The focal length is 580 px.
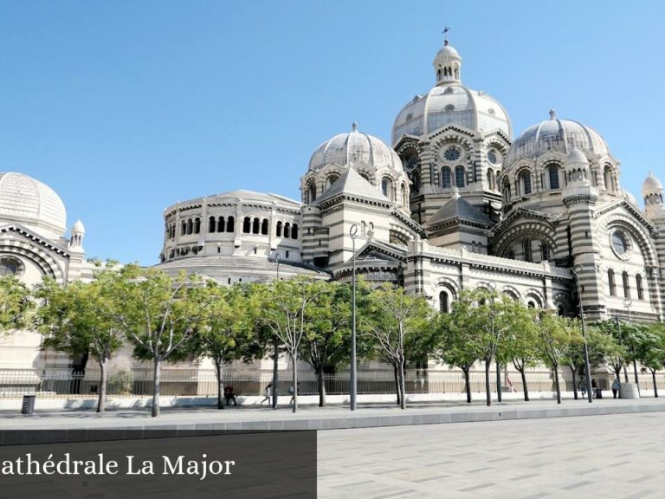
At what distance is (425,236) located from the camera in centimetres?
6034

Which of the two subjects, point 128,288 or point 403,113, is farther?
point 403,113

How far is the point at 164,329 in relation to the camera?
89.8 feet

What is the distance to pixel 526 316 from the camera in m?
33.8

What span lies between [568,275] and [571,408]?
2876 centimetres

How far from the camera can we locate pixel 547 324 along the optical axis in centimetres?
3566

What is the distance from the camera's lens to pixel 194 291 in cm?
2631

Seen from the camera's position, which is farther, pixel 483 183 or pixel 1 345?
pixel 483 183

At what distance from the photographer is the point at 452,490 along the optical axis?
8.03 metres

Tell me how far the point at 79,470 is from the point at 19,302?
19.6 metres

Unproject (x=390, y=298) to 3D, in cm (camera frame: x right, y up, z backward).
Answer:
(318, -269, -3167)

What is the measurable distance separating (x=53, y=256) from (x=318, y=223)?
22405 millimetres

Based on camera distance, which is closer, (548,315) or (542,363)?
(548,315)

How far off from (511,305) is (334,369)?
43.9 ft

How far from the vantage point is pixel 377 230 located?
5280cm

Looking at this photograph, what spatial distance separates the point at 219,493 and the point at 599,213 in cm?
5219

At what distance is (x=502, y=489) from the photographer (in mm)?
8099

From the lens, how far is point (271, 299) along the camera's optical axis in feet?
96.8

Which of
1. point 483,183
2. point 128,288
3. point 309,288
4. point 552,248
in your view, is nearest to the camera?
point 128,288

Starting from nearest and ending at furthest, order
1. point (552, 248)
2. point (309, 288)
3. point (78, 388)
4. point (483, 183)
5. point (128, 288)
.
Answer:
point (128, 288) < point (309, 288) < point (78, 388) < point (552, 248) < point (483, 183)

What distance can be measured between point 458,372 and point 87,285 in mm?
25957

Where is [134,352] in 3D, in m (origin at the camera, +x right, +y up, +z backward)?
(-10.88, -5.65, -32.00)

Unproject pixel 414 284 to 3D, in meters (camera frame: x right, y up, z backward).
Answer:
(6.05, -2.59, -42.44)
